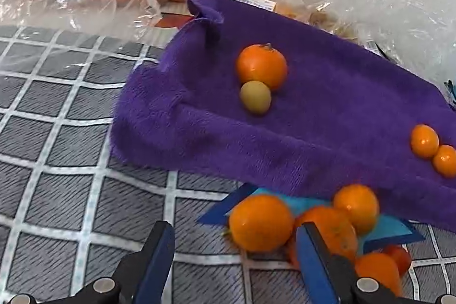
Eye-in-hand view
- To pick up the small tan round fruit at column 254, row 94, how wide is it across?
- About 23 mm.
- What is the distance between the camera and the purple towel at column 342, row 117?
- About 257 mm.
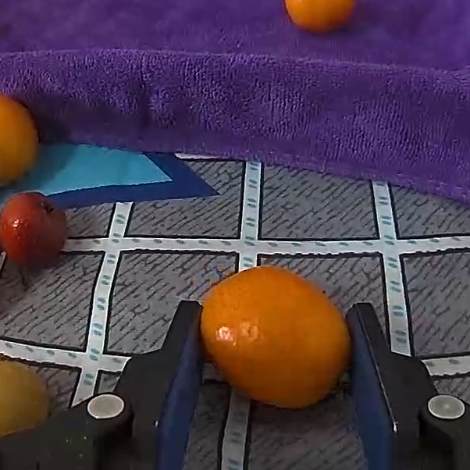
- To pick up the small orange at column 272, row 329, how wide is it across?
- About 35 mm.
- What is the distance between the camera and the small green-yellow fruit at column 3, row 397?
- About 95 mm.
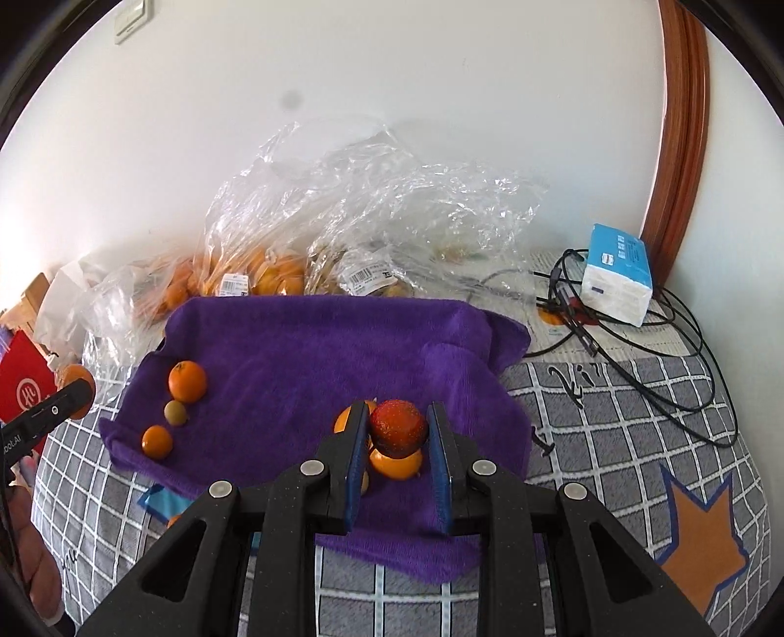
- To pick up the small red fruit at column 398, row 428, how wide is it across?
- About 21 mm.
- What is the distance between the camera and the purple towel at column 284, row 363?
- About 274 mm.
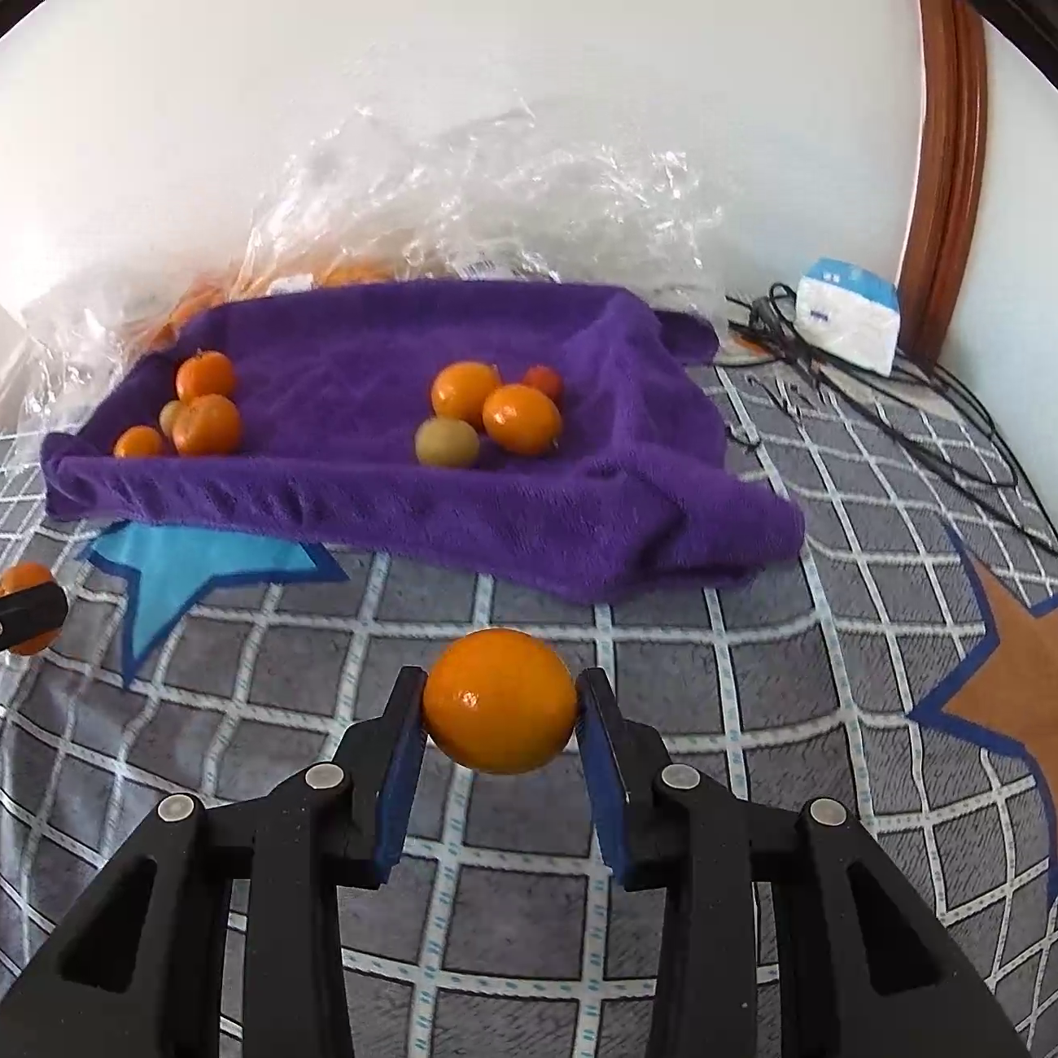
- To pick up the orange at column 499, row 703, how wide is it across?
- About 33 mm.
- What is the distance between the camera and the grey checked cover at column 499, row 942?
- About 104 mm.
